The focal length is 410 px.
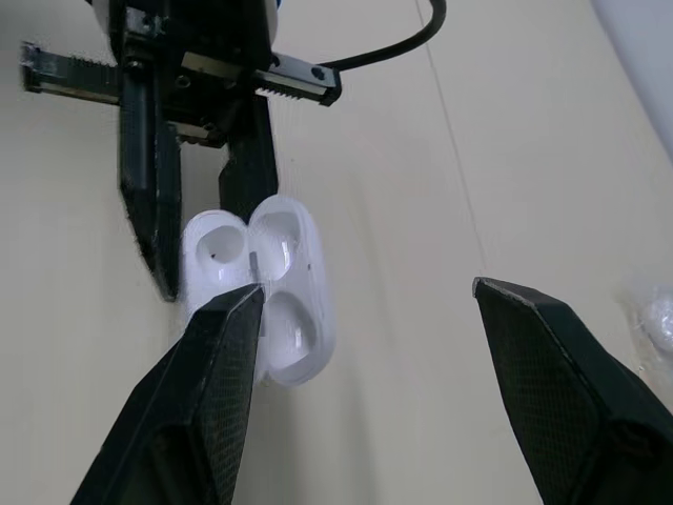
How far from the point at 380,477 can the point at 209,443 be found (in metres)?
0.191

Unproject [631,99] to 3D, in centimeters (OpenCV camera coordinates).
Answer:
(42.0, -22.3, 57.8)

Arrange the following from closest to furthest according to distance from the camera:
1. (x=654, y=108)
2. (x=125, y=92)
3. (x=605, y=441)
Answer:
(x=605, y=441) → (x=125, y=92) → (x=654, y=108)

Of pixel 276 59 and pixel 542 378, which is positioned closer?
pixel 542 378

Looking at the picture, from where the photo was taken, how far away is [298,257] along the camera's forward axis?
0.117 m

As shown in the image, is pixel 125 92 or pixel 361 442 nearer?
pixel 125 92

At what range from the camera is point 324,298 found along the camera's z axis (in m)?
0.111

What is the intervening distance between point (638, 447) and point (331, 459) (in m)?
0.187

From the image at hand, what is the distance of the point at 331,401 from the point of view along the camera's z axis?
0.230m

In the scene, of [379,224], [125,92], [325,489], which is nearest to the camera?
[125,92]

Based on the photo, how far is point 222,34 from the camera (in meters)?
0.130

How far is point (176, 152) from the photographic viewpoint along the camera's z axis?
0.412ft

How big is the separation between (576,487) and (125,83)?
5.78 inches

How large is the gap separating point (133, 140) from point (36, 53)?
3.7 centimetres

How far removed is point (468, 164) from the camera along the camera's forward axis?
1.221ft

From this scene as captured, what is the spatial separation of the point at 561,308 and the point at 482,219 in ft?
0.956

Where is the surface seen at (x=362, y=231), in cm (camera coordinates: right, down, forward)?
(1.7, -1.6, 28.9)

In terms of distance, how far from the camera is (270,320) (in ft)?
0.375

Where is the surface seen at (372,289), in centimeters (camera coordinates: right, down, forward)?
(2.3, 2.3, 27.1)

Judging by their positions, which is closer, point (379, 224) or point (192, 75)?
point (192, 75)

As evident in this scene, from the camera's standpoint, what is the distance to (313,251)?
0.379ft

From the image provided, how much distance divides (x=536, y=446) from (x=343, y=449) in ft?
0.550

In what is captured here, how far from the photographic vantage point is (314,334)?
0.108m
